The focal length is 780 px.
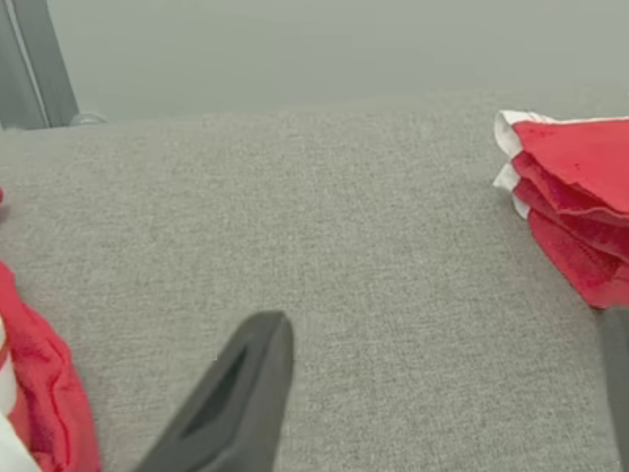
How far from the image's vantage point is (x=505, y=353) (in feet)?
0.841

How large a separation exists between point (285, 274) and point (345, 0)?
1.668ft

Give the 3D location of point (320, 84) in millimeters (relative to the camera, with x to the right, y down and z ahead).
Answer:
(7, -153, 794)

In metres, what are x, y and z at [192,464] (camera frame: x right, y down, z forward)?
(-0.013, 0.024, 0.081)

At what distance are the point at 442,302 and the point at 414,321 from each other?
1.5 centimetres

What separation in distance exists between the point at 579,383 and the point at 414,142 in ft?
0.627

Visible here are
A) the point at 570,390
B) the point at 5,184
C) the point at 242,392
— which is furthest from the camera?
the point at 5,184

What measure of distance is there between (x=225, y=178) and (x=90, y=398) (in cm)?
14.9

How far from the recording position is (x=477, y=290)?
0.938 ft

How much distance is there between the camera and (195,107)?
802 millimetres

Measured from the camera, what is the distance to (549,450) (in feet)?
0.724

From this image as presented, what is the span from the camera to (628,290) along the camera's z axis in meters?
0.247

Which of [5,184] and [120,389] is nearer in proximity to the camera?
[120,389]

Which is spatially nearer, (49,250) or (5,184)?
(49,250)

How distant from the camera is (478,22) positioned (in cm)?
76.7

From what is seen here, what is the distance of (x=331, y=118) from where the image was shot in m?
0.446

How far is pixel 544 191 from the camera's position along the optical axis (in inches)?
11.44

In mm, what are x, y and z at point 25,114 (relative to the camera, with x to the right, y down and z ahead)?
(-276, -117, 791)

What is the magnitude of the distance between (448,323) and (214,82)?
0.568 meters

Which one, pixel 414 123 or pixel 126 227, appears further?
pixel 414 123

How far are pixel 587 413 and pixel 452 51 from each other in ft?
1.977

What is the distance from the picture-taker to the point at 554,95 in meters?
0.462

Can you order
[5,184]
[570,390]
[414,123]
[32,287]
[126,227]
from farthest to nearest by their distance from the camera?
[414,123] → [5,184] → [126,227] → [32,287] → [570,390]
